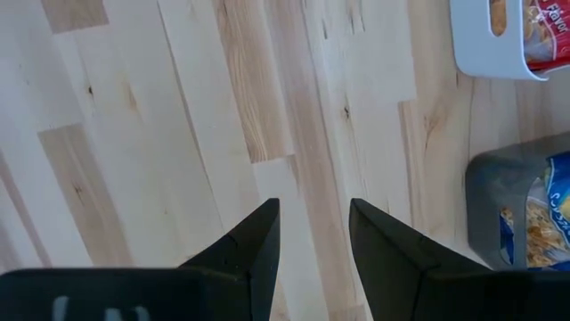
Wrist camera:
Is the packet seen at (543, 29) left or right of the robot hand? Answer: Right.
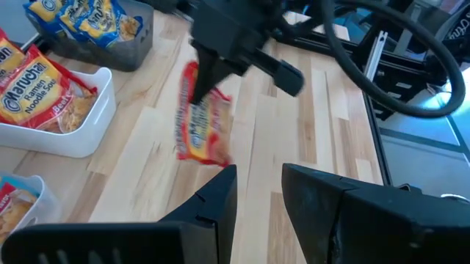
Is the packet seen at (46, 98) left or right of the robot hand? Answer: Left.
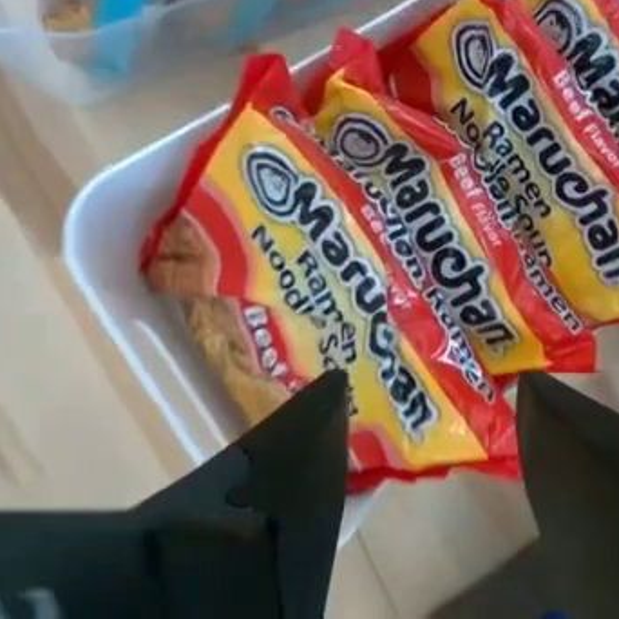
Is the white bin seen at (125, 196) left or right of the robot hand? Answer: Left.
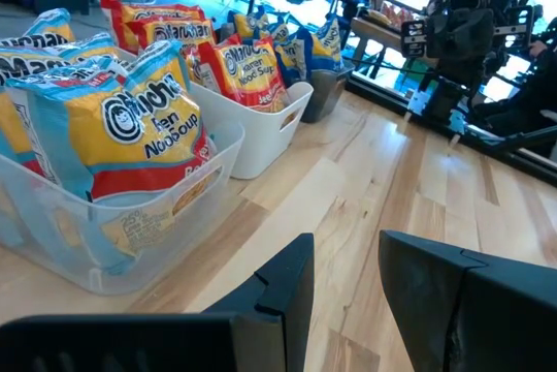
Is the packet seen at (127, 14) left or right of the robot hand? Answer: Left.
